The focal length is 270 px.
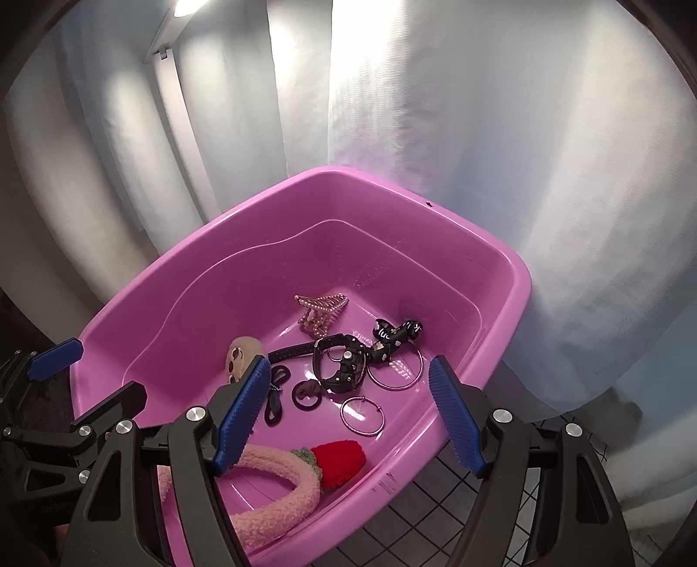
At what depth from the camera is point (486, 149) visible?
0.199 meters

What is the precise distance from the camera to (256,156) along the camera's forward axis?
14.83 inches

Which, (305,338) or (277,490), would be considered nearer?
(277,490)

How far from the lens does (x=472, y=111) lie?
0.178 m

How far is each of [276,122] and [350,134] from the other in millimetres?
218

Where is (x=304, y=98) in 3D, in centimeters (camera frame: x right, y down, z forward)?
(-5.8, -25.5, 26.8)

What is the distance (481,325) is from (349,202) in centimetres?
18.6

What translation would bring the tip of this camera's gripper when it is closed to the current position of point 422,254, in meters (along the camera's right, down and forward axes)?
(0.069, -0.079, 0.120)

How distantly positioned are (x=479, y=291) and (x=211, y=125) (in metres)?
0.400

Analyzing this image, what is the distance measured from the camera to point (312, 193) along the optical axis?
276mm

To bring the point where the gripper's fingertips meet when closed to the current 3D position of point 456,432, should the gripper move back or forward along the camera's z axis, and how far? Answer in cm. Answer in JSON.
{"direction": "back", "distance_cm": 5.0}

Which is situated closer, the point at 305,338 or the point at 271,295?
the point at 271,295

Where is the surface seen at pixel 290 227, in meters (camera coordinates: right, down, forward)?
(-0.066, -0.079, 0.286)

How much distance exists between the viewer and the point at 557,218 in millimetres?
143

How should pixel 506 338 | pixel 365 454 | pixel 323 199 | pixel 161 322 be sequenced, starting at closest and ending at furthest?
1. pixel 506 338
2. pixel 161 322
3. pixel 365 454
4. pixel 323 199

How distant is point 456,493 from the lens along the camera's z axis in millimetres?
225

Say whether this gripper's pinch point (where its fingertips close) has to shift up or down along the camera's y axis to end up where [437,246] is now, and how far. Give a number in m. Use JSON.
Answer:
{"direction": "up", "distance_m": 0.083}

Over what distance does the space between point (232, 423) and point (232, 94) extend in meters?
0.412

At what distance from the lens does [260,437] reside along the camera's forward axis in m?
0.275

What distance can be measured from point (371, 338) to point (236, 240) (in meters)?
0.207

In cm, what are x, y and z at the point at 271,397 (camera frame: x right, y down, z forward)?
(-9.4, 11.8, 29.5)

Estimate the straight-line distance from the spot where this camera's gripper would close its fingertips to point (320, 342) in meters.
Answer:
0.192

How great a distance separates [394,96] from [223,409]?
0.222m

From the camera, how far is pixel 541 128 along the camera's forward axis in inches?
5.61

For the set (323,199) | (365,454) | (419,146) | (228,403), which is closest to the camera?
(228,403)

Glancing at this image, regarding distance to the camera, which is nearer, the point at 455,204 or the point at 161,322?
the point at 161,322

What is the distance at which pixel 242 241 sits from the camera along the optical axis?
0.253 m
